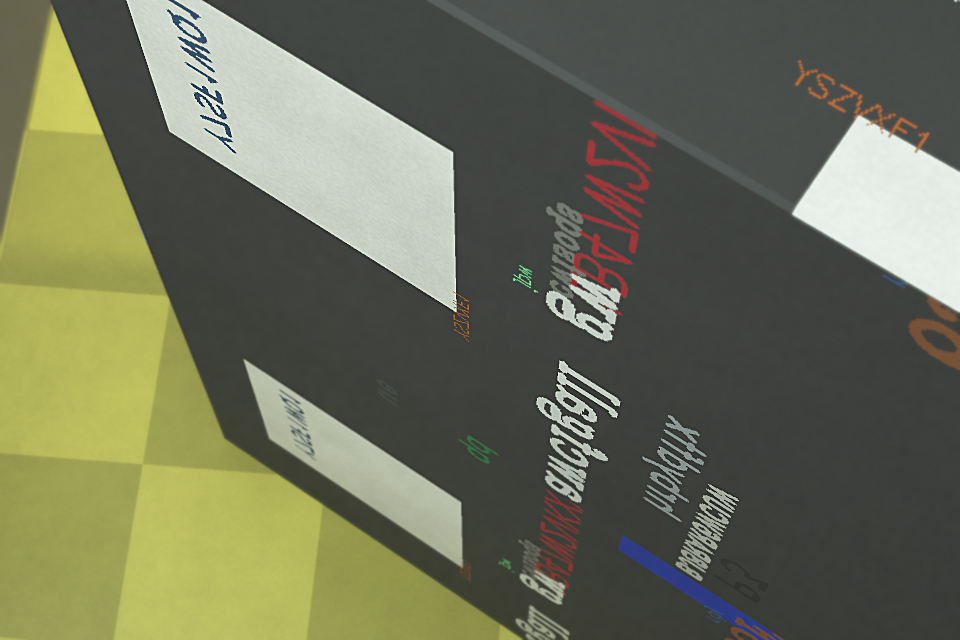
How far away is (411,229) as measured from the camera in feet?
0.864

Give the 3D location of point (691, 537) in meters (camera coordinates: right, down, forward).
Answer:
(0.037, 0.038, 0.301)

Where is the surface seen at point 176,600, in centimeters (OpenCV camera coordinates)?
(-8.0, 7.4, 45.5)

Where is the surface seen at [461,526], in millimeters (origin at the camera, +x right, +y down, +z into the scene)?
(-4, 47, 393)

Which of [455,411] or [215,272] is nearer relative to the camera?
[455,411]

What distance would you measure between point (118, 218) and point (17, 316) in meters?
0.040

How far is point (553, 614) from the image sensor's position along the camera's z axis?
0.408 m

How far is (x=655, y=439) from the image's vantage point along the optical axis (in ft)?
0.896

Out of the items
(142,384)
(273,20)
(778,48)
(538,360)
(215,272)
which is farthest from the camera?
(142,384)

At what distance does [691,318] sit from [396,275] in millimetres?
69

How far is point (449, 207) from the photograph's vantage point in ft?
0.812

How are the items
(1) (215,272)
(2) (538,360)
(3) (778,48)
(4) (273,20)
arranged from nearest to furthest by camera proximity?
(3) (778,48)
(4) (273,20)
(2) (538,360)
(1) (215,272)

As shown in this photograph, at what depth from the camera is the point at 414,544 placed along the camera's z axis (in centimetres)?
43.6

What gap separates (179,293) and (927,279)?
22.1 cm

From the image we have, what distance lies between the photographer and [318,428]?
15.71 inches

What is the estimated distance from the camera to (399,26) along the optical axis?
211 mm

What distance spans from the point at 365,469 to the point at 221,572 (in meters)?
0.075

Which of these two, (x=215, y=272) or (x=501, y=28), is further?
(x=215, y=272)

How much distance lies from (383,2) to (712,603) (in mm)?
158

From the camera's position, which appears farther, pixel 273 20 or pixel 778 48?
pixel 273 20

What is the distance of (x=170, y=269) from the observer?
365 mm

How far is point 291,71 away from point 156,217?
4.16 inches

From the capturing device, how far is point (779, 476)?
0.255 meters
